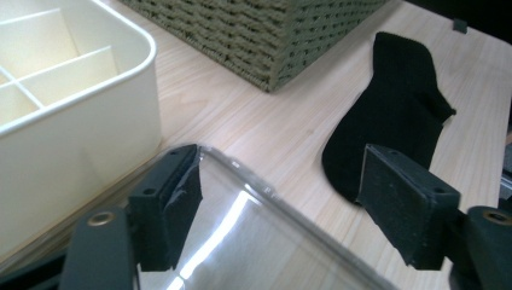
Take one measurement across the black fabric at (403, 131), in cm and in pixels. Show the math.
Actual size ~ 7.6 cm
Edges: (352, 107), (434, 145)
Size in the image = sqrt((434 - 352)**2 + (145 - 107)**2) = 90 px
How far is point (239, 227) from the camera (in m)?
0.16
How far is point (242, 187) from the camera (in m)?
0.18
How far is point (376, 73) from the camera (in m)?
0.29
